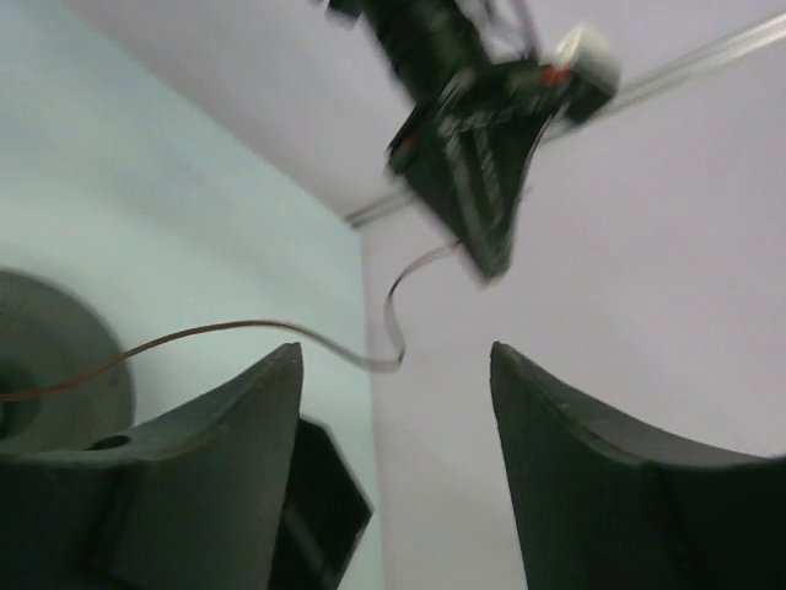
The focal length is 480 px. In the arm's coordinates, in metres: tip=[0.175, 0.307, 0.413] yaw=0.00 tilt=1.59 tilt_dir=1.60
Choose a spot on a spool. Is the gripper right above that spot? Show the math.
Spool: at (49, 357)
Spot straight below the gripper: left of the picture
Offset right in the picture ≈ 0.015 m
Offset up in the picture ≈ 0.123 m
Picture right, in the arm's axes = (cos(yaw), sin(yaw)) = (cos(0.00), sin(0.00)) = (1.000, 0.000)
Picture up, in the arm's axes = (-sin(yaw), cos(yaw)) = (0.000, 1.000)
Move = offset right · picture right + offset up · picture up = 0.015 · (1.000, 0.000) + 0.123 · (0.000, 1.000) = (0.015, 0.123) m
Target = tip + move = (0.175, 0.307) + (0.015, 0.123) = (0.190, 0.430) m
Length of the move = √(0.015² + 0.123²) = 0.124 m
Lined up (within 0.02 m)? 0.124 ≥ 0.02, so no
